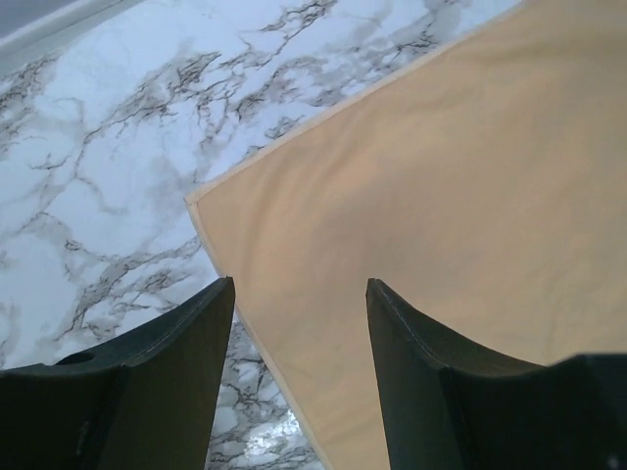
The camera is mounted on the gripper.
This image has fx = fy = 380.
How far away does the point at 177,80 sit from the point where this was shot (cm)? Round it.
The depth is 32 cm.
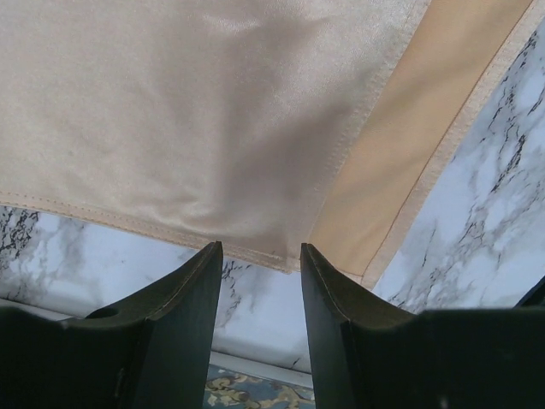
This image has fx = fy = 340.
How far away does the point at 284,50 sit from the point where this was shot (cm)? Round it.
The depth is 14 cm.
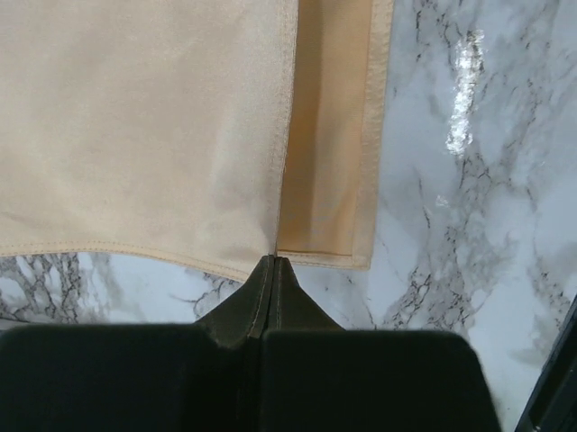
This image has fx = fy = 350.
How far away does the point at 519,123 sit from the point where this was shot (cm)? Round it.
The depth is 14 cm.
